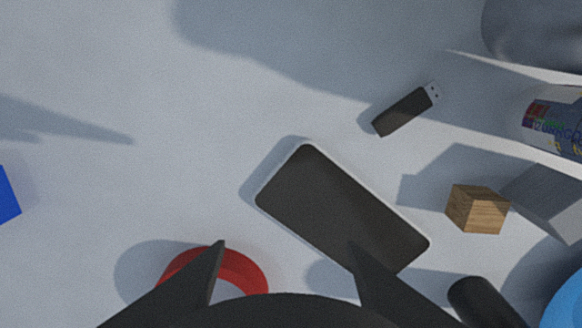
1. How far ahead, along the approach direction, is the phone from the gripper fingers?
2.9 inches
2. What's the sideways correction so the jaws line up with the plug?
right 3.3 inches
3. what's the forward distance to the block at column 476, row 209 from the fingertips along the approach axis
2.1 inches
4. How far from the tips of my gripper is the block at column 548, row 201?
7.1 inches
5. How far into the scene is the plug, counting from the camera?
7.3 inches
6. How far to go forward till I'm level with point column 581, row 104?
1.4 inches
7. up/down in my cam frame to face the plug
up
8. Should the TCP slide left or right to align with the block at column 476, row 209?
right
